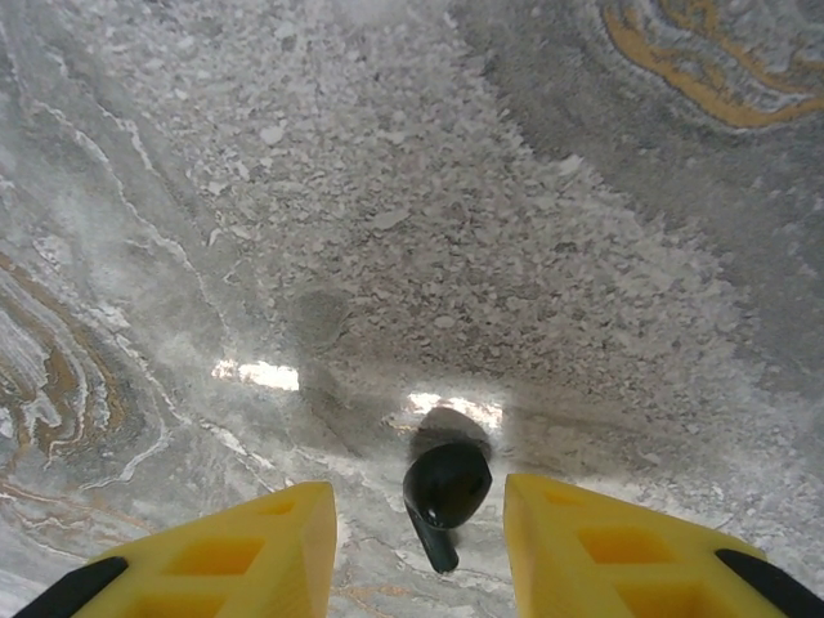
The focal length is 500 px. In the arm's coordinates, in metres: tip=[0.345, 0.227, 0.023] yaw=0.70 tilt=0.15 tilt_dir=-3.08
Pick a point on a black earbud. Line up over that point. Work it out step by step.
Black earbud: pixel (446, 489)
Spot straight below the gripper: (419, 499)
Offset right in the image ≈ 0.004 m
Offset up in the image ≈ 0.003 m
Image right, in the arm's axes = (cos(yaw), sin(yaw)) = (cos(0.70), sin(0.70)) = (0.765, 0.644)
Image up, in the arm's axes = (-sin(yaw), cos(yaw)) = (-0.644, 0.765)
Move = offset right × image right + offset up × image up = 0.004 × (0.765, 0.644) + 0.003 × (-0.644, 0.765) = (0.001, 0.005) m
Target = tip + move = (0.345, 0.227) + (0.001, 0.005) = (0.346, 0.232) m
Length of the move = √(0.001² + 0.005²) = 0.005 m
Lined up before the move (within 0.02 m)? 0.005 < 0.02, so yes
